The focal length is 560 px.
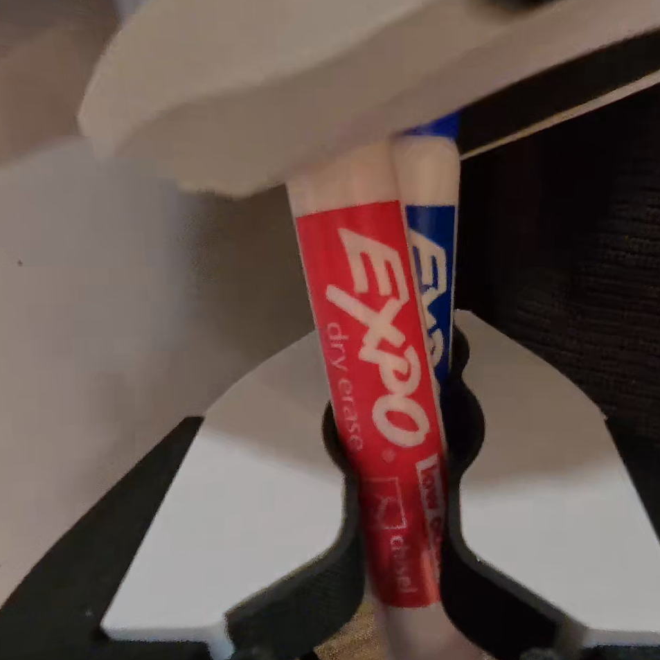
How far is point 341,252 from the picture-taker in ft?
0.26

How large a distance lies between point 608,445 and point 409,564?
37 millimetres

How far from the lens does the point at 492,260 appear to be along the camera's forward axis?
26.4cm

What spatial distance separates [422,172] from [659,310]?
0.17m

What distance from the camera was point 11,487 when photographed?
0.525 ft

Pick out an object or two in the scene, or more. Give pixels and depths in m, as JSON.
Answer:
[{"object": "red marker", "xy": [375, 393], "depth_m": 0.082}]

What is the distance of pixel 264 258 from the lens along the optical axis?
0.17 m

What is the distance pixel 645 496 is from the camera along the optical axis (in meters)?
0.07

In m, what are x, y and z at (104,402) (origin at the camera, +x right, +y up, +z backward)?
(-0.061, -0.021, -0.165)

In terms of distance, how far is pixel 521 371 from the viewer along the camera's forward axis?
0.10 m

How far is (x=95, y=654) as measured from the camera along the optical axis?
0.06m

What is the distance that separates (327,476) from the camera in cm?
8.4

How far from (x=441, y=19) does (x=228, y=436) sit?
0.07 m

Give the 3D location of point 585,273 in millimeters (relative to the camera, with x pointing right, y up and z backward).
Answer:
(109, 23, -226)
